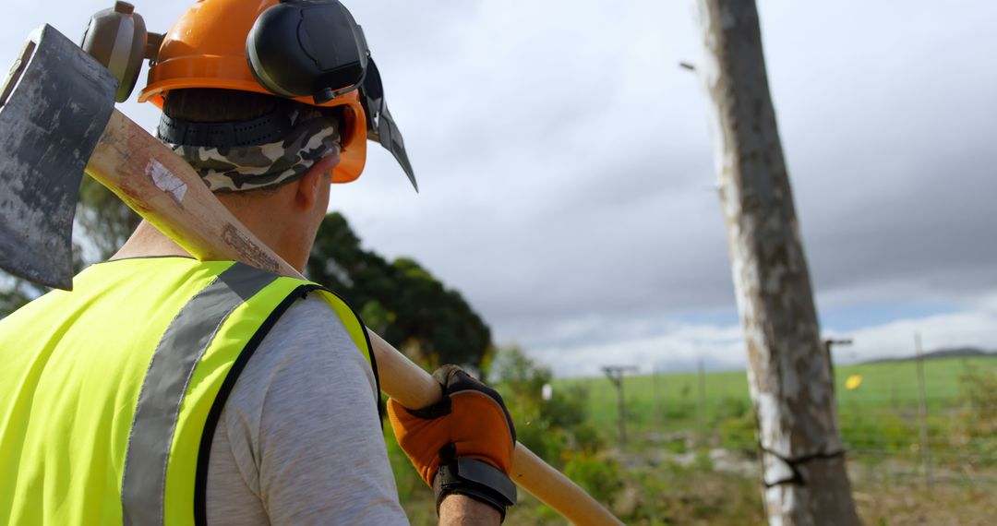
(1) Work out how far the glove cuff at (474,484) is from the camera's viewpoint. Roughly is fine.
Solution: The depth of the glove cuff at (474,484) is 1.4 m.
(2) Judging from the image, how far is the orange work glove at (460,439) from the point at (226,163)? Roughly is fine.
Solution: The vector from the orange work glove at (460,439) to the point at (226,163) has a length of 0.4 m.
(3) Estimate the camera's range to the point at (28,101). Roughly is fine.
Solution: The distance from the camera to the point at (28,101) is 1.1 m.
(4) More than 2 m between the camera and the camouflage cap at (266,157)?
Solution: no
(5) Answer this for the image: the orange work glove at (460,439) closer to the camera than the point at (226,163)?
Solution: no
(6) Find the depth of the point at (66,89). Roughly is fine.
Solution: The photo places the point at (66,89) at a depth of 1.1 m.
